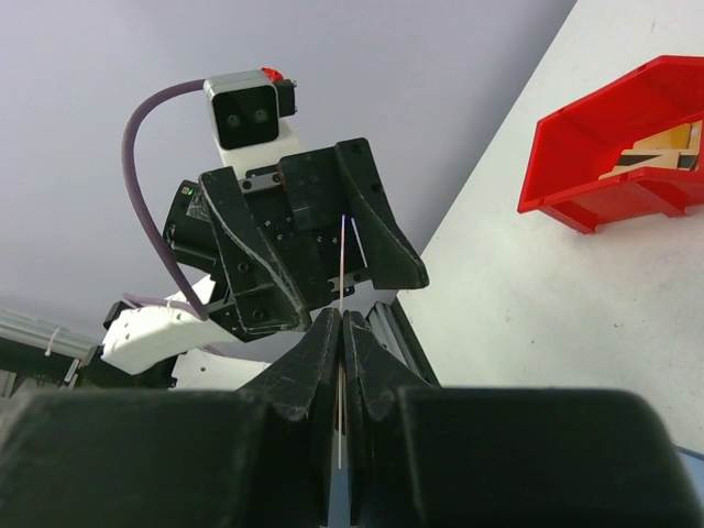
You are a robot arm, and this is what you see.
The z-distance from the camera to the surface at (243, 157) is 29 cm.
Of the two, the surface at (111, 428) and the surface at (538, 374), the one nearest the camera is the surface at (111, 428).
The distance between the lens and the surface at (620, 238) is 43 cm.
